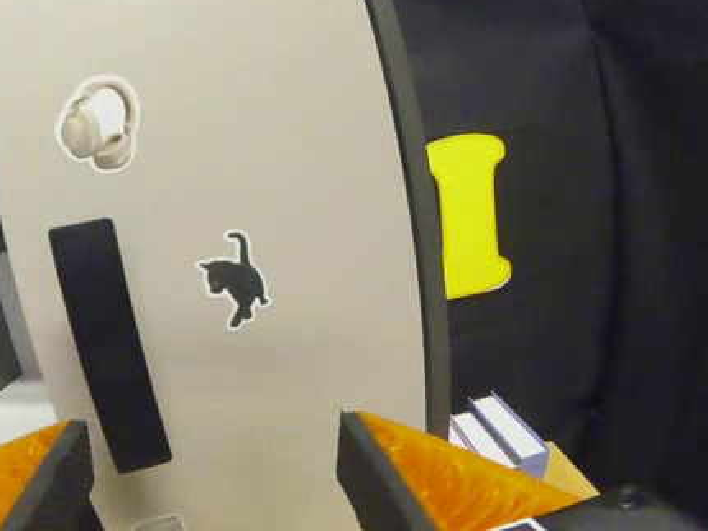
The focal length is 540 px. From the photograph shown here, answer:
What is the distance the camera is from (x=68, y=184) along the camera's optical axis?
10.67 inches

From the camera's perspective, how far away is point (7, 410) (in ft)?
1.64

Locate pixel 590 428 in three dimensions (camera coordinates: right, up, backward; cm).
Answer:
(57.5, -43.6, -108.7)

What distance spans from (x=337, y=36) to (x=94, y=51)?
15.8 cm

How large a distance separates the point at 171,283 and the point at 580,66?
2.953 feet

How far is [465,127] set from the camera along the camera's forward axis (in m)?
0.84

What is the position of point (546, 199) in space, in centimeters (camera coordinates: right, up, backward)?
(35.8, 11.9, -91.2)

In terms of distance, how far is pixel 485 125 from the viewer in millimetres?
853

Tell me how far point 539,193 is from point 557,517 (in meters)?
0.89

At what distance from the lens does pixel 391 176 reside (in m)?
0.35

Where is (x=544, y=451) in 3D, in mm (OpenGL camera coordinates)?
(211, -220, -494)

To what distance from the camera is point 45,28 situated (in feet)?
0.79

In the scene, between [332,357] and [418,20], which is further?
[418,20]

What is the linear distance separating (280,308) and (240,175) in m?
0.10

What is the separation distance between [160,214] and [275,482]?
251 mm

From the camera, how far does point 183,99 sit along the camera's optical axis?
28.7 centimetres

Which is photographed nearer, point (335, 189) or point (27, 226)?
point (27, 226)

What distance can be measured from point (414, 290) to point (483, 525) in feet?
0.92

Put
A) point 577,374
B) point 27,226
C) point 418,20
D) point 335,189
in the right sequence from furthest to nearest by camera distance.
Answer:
1. point 577,374
2. point 418,20
3. point 335,189
4. point 27,226

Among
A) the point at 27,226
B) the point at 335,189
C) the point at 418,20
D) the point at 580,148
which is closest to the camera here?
the point at 27,226

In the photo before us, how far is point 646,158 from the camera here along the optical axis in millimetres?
847

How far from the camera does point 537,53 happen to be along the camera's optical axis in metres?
0.85
